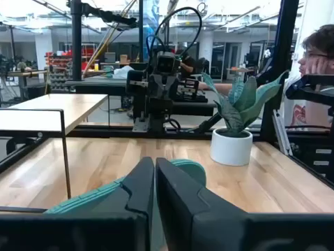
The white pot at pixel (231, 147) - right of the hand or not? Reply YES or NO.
YES
